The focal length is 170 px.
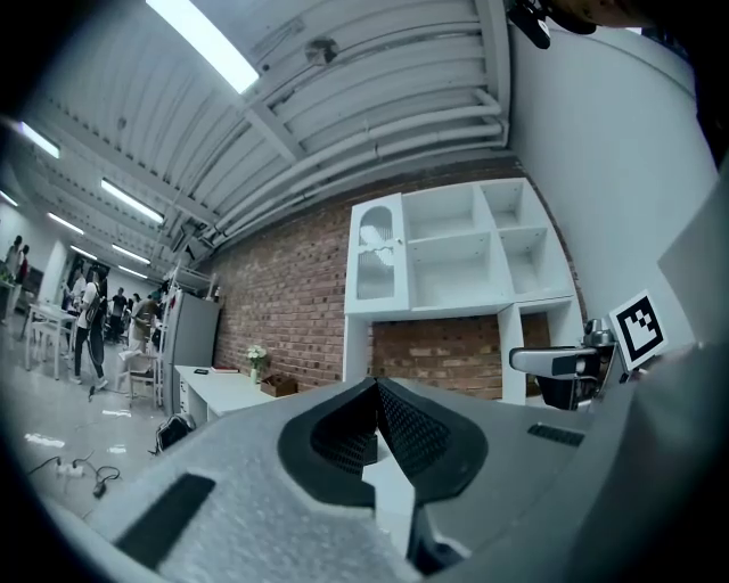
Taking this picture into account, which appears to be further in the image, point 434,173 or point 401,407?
point 434,173

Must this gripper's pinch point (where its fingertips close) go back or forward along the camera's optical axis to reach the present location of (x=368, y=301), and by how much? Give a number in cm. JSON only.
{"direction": "forward", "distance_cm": 62.7}

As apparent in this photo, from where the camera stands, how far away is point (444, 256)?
0.857 metres

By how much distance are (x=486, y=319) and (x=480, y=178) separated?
3.515 ft

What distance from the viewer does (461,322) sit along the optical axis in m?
0.839

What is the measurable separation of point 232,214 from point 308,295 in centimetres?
158.2

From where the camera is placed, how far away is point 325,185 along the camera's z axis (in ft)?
4.774

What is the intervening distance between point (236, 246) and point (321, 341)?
7.409ft

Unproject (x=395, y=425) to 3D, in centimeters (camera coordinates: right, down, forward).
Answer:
(1.5, 7.5, 8.1)

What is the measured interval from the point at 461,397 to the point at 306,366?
1.249m

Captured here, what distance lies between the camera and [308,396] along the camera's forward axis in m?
0.082

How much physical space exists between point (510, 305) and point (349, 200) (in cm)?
147.0

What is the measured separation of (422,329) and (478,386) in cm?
42.2

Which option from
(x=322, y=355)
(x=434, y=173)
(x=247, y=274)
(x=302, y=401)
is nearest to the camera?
(x=302, y=401)

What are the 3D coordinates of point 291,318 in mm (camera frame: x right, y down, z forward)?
(-622, 220, 1307)

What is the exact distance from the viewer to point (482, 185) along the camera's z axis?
2.319 feet

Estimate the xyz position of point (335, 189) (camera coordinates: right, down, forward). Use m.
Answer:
(-0.331, -1.022, 1.569)

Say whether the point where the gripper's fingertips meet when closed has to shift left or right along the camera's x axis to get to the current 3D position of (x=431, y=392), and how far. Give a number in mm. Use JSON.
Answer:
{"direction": "right", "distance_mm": 27}

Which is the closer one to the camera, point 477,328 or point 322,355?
point 477,328

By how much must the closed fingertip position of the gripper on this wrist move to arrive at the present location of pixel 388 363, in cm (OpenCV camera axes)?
(10.8, 35.8, 81.4)

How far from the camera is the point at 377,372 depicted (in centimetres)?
93.2

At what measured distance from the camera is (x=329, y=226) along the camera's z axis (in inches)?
57.29

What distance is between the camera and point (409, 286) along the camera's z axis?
0.719 metres

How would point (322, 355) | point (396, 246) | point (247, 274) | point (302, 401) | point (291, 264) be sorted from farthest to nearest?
point (247, 274), point (291, 264), point (322, 355), point (396, 246), point (302, 401)

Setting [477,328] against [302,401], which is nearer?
[302,401]

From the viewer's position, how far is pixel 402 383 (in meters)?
0.098

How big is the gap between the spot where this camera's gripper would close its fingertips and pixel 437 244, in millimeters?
770
